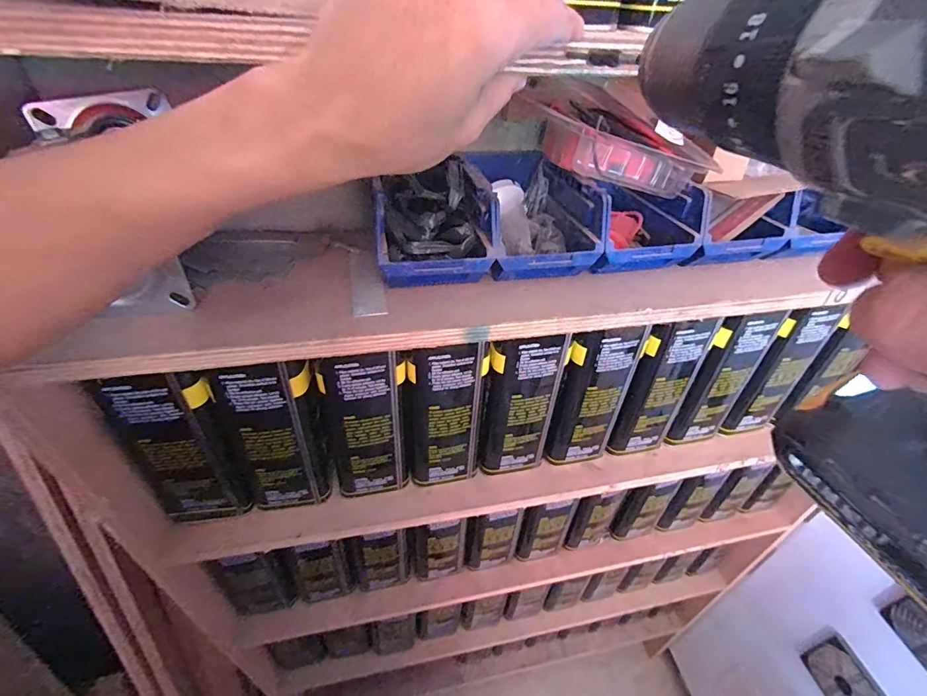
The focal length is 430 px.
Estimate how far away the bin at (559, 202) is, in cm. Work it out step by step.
Edges: (468, 156), (595, 264)
Physical size: about 16.6 cm
Apparent size = sqrt((595 - 468)^2 + (264 - 156)^2) = 167 px
Distance from the camera = focal length * physical size / apparent size = 430 * 16.6 / 167 = 42.7 cm
